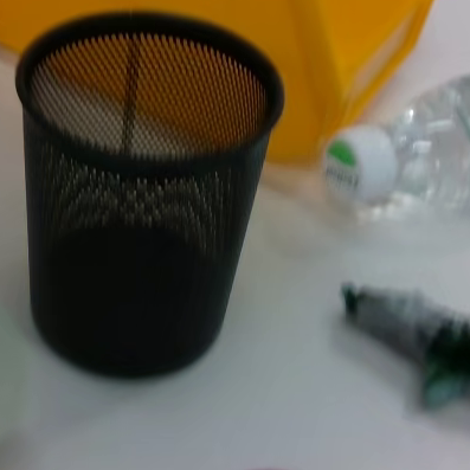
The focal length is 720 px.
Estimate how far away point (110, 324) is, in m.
0.248
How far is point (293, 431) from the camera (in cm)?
25.9
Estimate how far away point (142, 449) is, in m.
0.250
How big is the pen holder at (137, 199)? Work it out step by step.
Actual size ≈ 12.9 cm
Opposite edges: (144, 14), (169, 371)
Size in the image = √((169 - 144)² + (371 - 14)²) = 358 px
